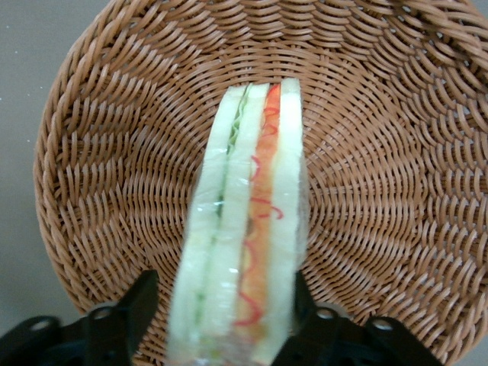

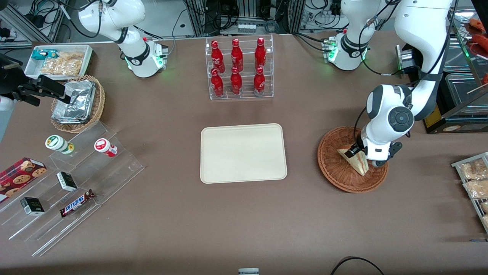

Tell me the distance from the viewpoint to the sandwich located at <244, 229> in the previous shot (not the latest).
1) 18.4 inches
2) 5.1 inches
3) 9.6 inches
2

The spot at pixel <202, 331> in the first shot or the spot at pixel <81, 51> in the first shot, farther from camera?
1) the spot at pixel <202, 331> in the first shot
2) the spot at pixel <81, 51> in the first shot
2

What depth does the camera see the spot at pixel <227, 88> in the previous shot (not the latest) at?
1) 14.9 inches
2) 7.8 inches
2

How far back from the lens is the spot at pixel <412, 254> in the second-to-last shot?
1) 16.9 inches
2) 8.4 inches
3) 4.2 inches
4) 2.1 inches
2

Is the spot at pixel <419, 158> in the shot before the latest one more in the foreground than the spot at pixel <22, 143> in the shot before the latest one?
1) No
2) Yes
2

